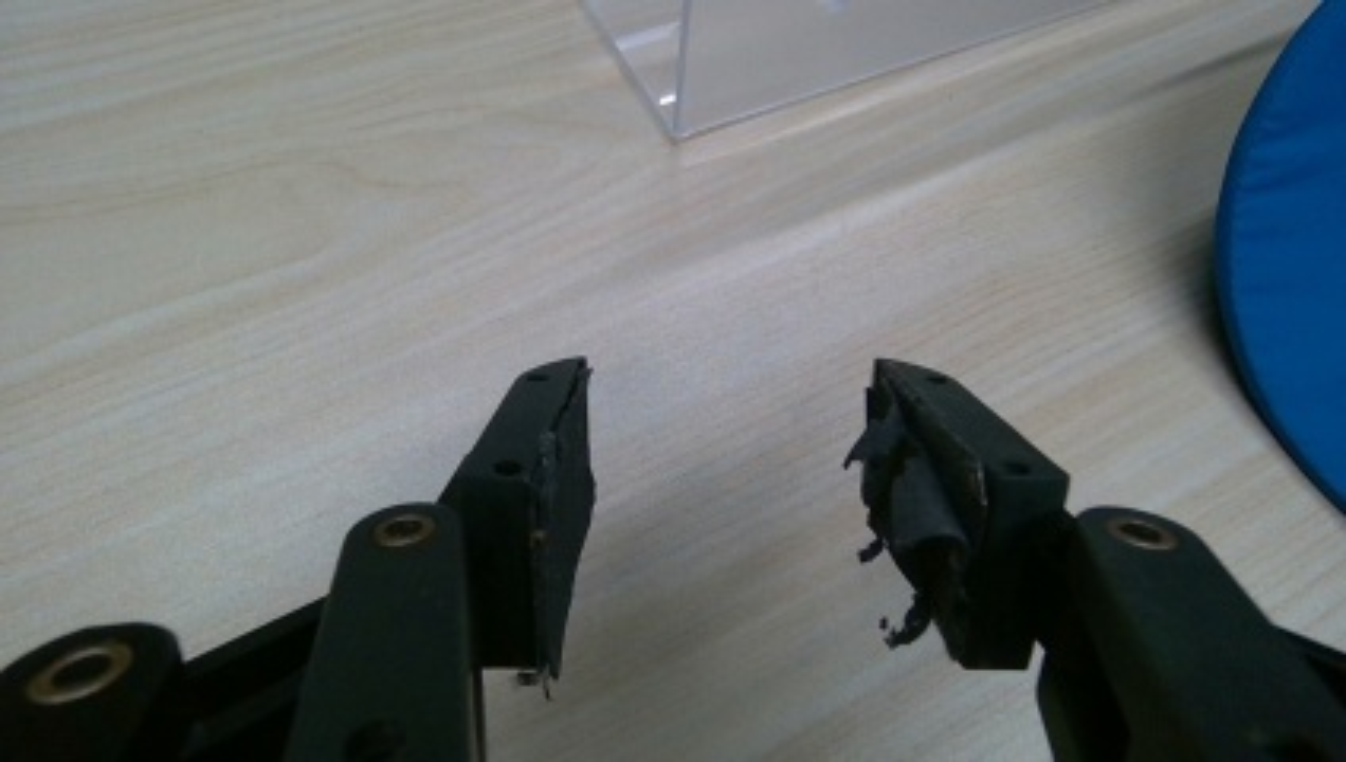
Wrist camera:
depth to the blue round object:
14 centimetres.
